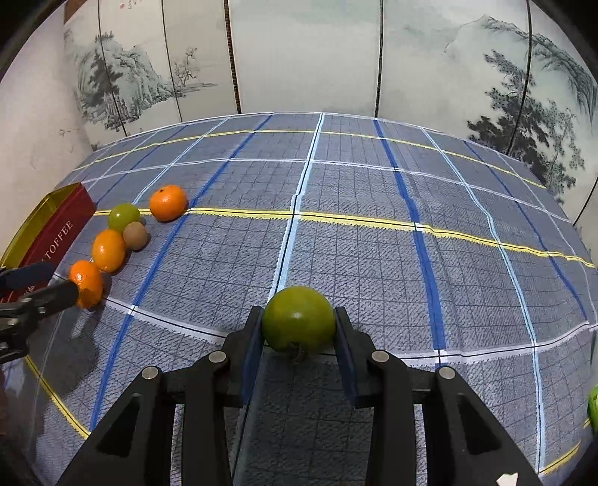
what is distance of the point at (203, 181) to the camera

Approx. 9.5 in

How far does the point at (243, 298) lie from the point of view of this shot?

Approx. 5.6 in

Is the gap between the camera and the green fruit at (299, 319) smaller than 1.7 in? (Y/N)

N

9 in — is the point at (445, 270) closer than that to the camera? (Y/N)

Y

Guess how far the point at (234, 155) is from the lens.

Approx. 11.1 in

